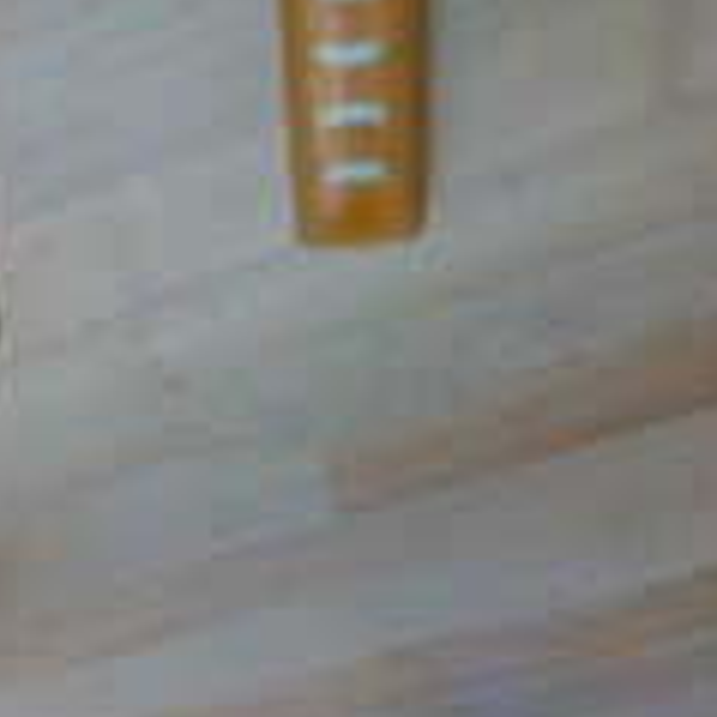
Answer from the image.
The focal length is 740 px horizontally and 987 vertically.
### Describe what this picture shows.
A blurry orange-brown gripper finger with three pale stripes reaches in from the top edge over an otherwise bare, light wooden surface with diagonal planks.

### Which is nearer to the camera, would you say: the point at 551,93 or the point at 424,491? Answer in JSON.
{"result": "point at 551,93"}

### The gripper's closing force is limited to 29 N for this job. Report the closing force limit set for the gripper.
The gripper's closing force is limited to 29 N.

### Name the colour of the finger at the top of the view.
Orange-brown

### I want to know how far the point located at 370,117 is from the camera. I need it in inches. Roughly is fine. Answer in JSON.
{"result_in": 10}

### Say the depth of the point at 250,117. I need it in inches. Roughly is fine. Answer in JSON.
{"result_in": 11}

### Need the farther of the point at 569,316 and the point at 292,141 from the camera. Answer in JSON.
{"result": "point at 569,316"}

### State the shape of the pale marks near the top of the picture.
Short horizontal bars

